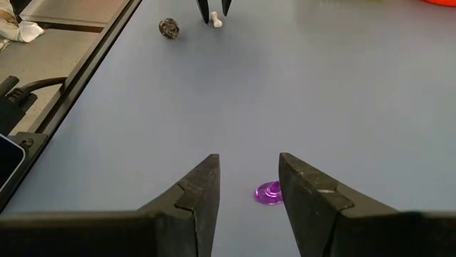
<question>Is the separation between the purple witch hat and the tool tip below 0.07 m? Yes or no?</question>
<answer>Yes</answer>
